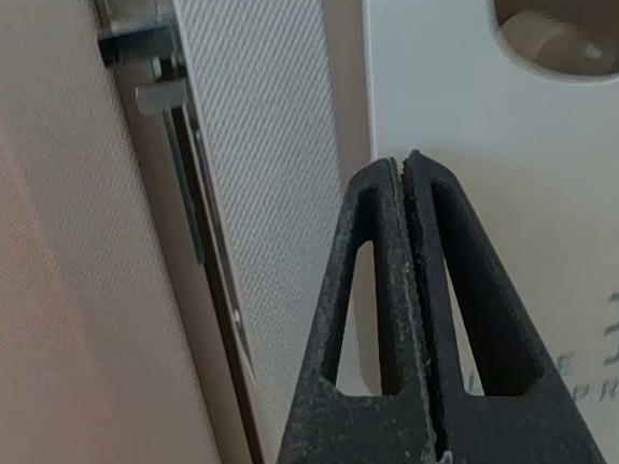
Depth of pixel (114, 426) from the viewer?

Roughly 30.4 cm from the viewpoint.

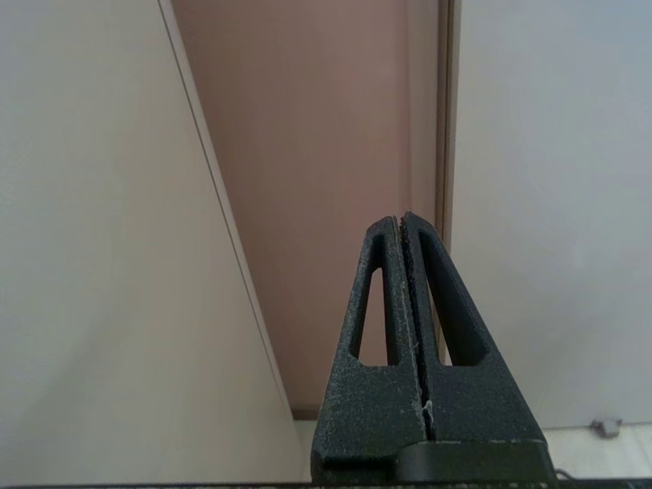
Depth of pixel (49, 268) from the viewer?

Roughly 27.8 cm from the viewpoint.

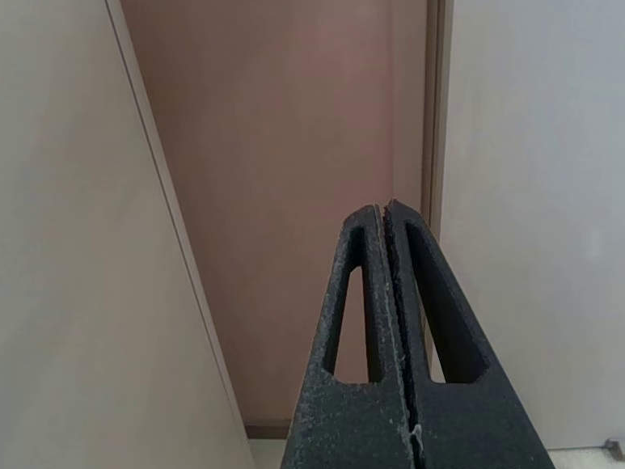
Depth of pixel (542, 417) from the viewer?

Roughly 78.6 cm from the viewpoint.

